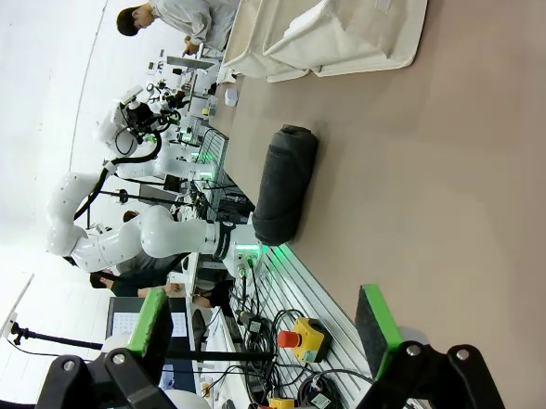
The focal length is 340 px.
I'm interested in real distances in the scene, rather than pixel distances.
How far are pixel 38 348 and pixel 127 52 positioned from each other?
13.377 feet

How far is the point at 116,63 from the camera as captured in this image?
4319 mm

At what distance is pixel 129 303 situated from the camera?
4.286 ft

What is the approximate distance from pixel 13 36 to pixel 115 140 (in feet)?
15.616

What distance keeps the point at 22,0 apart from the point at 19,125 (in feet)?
6.537

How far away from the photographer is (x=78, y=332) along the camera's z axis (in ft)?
9.617

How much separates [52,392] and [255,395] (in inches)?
38.40

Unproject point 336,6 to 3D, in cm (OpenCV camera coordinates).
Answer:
(6.8, -21.2, 31.5)

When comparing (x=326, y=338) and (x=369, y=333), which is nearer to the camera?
(x=369, y=333)

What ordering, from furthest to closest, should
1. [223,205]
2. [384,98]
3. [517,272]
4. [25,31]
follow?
[25,31], [223,205], [384,98], [517,272]

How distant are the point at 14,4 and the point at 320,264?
5.790m

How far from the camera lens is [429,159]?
1.087 ft

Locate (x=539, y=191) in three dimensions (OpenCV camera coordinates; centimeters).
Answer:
(21.0, -1.1, 20.7)

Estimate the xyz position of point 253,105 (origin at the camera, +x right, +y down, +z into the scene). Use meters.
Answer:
(-0.060, -0.302, 0.995)

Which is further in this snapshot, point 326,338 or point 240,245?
point 240,245

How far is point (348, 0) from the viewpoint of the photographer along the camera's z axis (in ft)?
1.035

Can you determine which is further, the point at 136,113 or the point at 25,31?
the point at 25,31

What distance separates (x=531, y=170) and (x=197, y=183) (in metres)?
2.063

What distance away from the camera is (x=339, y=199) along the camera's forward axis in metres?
0.485

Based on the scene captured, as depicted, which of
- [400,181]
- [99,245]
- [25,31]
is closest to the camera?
[400,181]

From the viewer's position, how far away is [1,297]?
2874 millimetres

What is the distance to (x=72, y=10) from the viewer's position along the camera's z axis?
3.793m

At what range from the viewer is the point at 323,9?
31.5 centimetres
